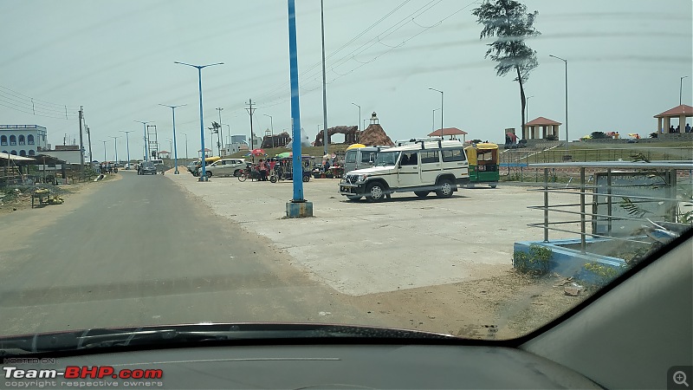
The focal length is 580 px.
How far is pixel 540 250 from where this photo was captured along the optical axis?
739cm

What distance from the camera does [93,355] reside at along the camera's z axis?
311 centimetres

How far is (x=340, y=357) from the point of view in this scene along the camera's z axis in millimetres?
3137

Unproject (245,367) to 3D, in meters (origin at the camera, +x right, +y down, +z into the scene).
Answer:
(-0.51, 0.87, 2.91)

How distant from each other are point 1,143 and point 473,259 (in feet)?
150

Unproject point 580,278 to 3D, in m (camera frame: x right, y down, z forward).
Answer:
(2.65, 0.94, 6.55)

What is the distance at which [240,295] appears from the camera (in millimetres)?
6910

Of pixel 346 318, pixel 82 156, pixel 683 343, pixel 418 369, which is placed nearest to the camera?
pixel 683 343

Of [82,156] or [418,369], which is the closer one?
[418,369]

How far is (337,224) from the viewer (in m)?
14.2

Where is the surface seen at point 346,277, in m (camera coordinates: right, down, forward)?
(-0.01, 1.16, 8.16)

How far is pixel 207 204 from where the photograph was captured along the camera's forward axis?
22594mm

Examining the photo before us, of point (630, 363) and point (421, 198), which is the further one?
point (421, 198)

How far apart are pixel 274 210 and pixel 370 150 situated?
14.9 metres

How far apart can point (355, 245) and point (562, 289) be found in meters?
4.88

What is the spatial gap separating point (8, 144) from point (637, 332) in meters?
52.2

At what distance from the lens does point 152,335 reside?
3283 mm

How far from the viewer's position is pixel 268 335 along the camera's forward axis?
11.0 feet

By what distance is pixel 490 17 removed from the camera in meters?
8.03

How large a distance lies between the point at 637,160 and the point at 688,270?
473cm

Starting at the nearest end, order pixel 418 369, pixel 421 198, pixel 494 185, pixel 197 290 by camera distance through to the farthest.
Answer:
1. pixel 418 369
2. pixel 197 290
3. pixel 421 198
4. pixel 494 185

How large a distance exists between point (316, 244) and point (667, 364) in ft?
29.4

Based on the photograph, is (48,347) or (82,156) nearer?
(48,347)
